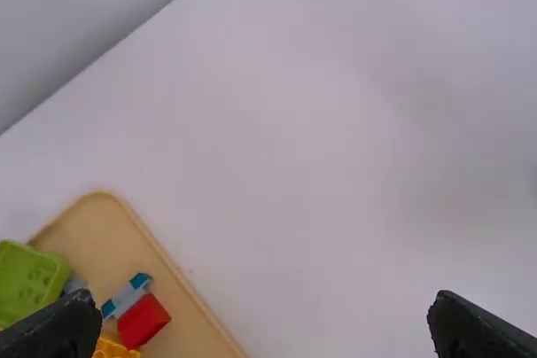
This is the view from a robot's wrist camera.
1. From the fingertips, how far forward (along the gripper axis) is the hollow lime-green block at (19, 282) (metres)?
0.164m
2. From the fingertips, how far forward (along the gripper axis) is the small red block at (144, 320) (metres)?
0.135m
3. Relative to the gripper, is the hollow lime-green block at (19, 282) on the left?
yes
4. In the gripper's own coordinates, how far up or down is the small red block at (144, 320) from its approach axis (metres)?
down: 0.153m
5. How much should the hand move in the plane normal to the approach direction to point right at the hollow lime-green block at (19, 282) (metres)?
left: 0.214m, down: 0.139m
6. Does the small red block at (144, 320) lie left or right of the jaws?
left
